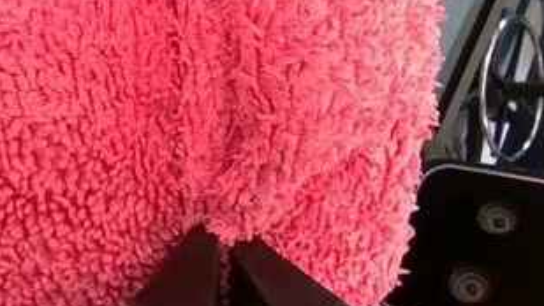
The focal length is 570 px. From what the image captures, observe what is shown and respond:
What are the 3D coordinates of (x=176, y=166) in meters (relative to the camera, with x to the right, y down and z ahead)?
(-0.017, 0.002, 0.100)

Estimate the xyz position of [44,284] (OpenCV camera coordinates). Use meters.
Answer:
(-0.036, 0.021, 0.086)

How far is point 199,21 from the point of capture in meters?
0.097

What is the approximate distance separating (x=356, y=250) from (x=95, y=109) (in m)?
0.059

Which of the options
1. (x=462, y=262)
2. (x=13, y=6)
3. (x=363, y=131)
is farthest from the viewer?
(x=462, y=262)

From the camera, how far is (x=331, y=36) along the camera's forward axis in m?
0.103

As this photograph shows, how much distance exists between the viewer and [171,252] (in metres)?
0.101

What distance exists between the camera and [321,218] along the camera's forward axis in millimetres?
111

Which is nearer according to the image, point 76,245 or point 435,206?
point 76,245

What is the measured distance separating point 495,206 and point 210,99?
0.100 meters

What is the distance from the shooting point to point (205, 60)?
0.098 meters

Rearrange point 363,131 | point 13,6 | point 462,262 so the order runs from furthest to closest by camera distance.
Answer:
point 462,262
point 363,131
point 13,6

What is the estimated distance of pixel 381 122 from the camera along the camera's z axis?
116 mm

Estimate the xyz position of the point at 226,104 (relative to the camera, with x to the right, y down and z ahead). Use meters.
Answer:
(-0.008, -0.009, 0.101)

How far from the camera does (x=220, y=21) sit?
97mm

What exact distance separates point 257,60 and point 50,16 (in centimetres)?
3.5

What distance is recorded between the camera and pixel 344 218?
11.4 cm

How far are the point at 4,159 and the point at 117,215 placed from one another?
2.2 cm

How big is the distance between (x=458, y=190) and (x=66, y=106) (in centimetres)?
12.4

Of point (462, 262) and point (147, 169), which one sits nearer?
point (147, 169)

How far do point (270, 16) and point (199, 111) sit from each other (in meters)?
0.020

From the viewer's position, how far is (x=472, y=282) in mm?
156

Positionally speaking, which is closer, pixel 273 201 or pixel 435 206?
pixel 273 201
